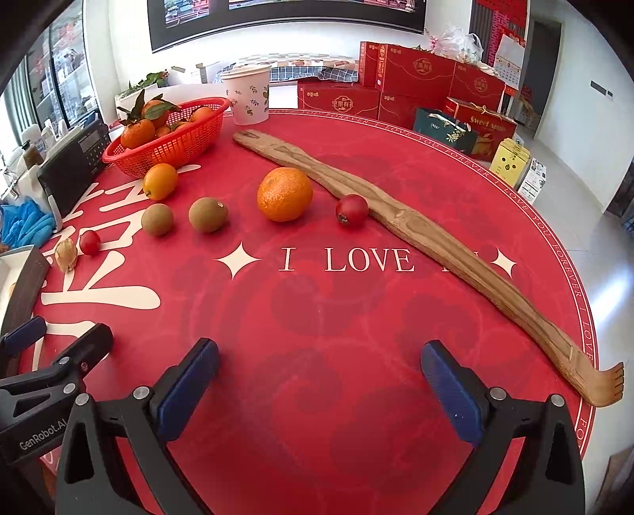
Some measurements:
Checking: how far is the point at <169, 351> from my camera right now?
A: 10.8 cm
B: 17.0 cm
A
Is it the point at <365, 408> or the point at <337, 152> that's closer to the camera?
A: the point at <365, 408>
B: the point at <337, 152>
A
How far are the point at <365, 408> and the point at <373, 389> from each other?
1.0 cm.
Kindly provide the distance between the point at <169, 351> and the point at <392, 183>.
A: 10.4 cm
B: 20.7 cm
B
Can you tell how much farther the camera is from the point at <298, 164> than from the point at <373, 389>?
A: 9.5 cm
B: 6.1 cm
A
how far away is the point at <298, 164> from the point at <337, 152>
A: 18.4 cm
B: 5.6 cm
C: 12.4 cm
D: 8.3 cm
B
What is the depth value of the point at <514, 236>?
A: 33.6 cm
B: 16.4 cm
B
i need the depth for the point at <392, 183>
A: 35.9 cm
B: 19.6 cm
B
